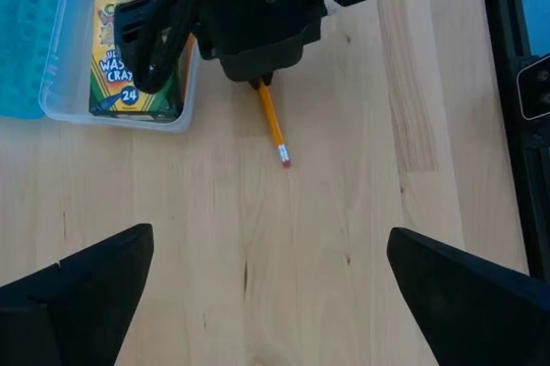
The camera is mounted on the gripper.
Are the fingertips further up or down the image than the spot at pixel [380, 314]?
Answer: up
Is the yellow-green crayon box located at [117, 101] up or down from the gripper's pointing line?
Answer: up
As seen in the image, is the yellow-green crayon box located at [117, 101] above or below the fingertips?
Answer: above
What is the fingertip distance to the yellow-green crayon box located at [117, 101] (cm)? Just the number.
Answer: 21.4
